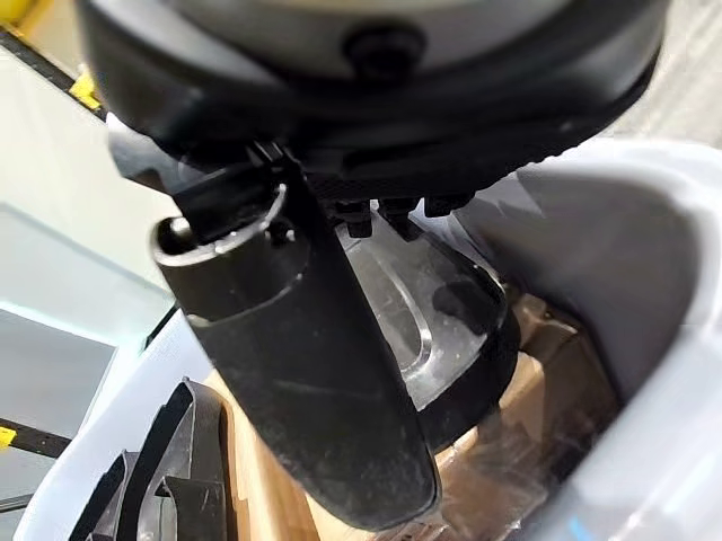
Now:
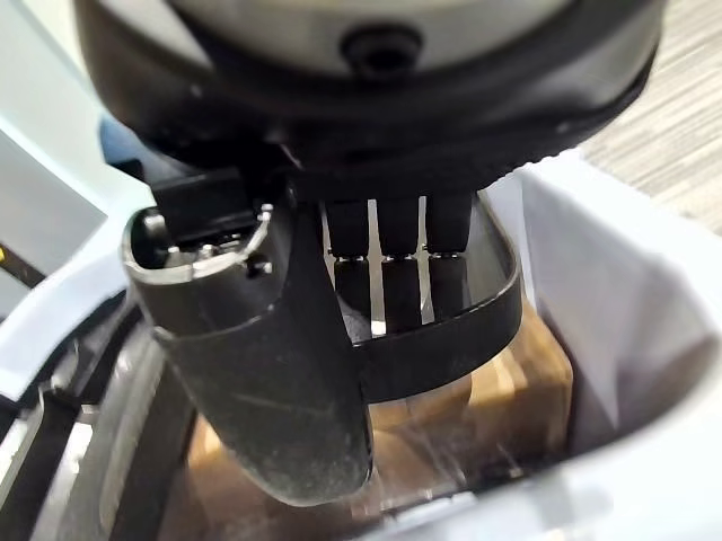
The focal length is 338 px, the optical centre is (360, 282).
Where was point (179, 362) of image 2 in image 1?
on the gripper
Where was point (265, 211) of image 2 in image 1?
moved
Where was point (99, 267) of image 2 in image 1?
[99, 436]
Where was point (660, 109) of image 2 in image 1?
hidden
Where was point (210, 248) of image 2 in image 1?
moved
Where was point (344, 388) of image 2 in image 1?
on the gripper
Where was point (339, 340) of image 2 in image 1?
on the gripper
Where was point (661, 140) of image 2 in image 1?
hidden
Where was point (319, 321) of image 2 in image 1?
on the gripper
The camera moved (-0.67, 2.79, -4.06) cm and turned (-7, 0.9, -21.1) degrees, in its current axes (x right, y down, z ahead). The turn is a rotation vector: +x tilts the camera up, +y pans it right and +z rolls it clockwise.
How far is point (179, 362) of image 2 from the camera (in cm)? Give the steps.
Match in image 1: it moves with the camera, so can't triangulate
Depth by eye ≈ 6.5 cm
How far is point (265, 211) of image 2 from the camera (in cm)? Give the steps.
Match in image 1: it moved, so can't triangulate
Depth by eye ≈ 6.0 cm
